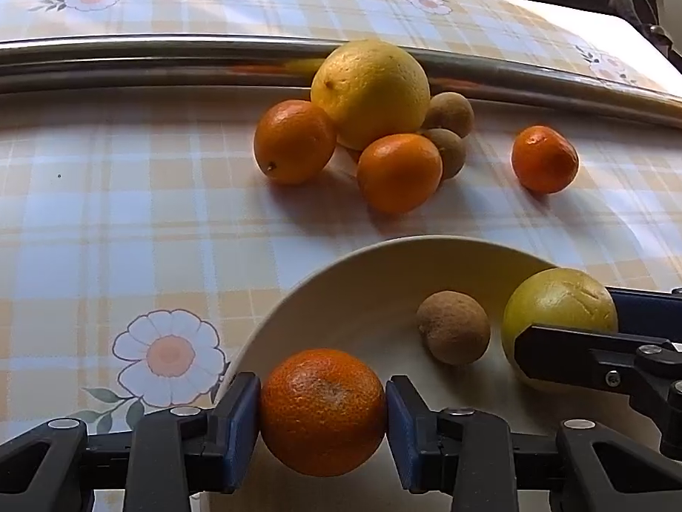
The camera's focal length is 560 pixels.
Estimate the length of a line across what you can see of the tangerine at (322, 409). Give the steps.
Real span ≈ 3.4 cm
Edge pixels: (322, 349), (322, 476)
Apparent span = 476 - 349 = 127 px
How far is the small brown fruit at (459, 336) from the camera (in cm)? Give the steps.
Real span ≈ 3.0 cm
Edge pixels: (439, 292), (471, 363)
Apparent span = √((471 - 439)² + (363 - 292)²) = 78 px
Depth = focal length × real span / apparent span = 560 × 3.0 / 78 = 21.5 cm
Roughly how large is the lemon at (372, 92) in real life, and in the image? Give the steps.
Real span ≈ 5.0 cm
Edge pixels: (341, 46), (399, 133)
Apparent span = √((399 - 341)² + (133 - 46)²) = 105 px
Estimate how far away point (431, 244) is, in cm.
21.4
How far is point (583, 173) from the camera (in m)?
0.321
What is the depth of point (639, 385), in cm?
13.9
